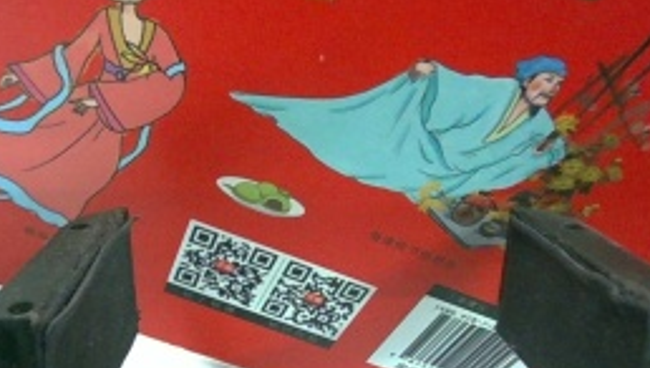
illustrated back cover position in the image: 346,89
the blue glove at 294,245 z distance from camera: not in frame
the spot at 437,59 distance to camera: 9.5 cm
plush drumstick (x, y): plush drumstick not found
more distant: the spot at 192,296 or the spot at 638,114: the spot at 192,296
